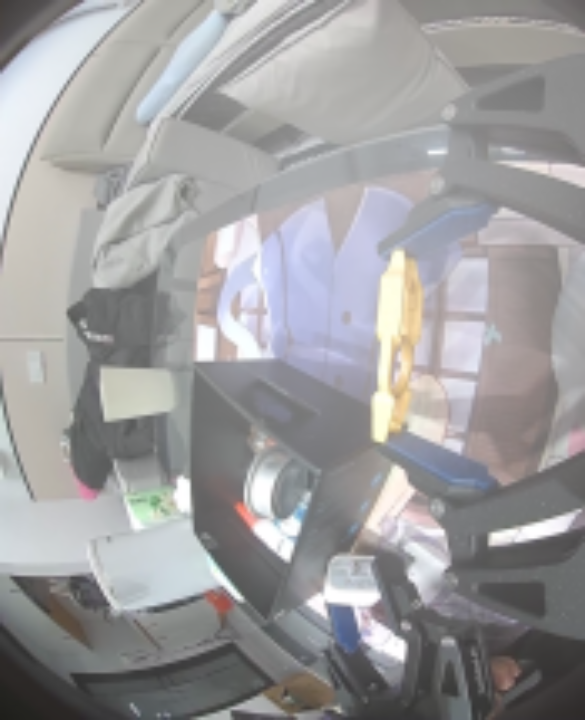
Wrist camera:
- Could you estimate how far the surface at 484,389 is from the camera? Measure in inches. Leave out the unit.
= 4.5
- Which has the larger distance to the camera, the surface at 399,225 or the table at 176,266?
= table at 176,266
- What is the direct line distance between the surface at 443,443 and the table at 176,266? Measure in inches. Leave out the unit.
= 18.2
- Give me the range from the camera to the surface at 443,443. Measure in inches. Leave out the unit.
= 5.0
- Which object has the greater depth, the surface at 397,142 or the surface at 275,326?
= surface at 275,326
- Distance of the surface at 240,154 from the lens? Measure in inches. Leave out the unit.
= 28.6
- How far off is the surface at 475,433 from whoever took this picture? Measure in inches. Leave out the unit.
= 4.6
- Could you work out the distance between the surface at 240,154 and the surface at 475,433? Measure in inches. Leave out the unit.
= 37.9
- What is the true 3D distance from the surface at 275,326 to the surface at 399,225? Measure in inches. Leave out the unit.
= 4.9
